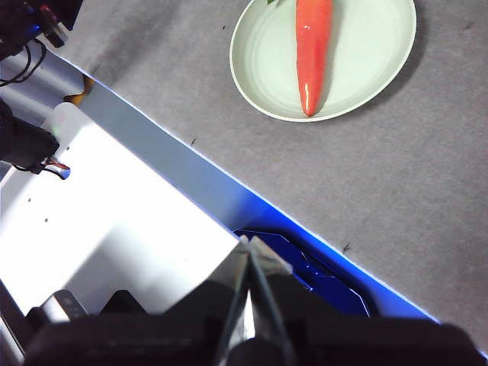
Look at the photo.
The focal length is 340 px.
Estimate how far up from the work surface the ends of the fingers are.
21.8 centimetres
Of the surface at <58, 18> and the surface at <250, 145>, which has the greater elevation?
The surface at <58, 18>
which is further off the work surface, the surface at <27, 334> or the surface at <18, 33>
The surface at <18, 33>
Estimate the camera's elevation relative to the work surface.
34.6 centimetres
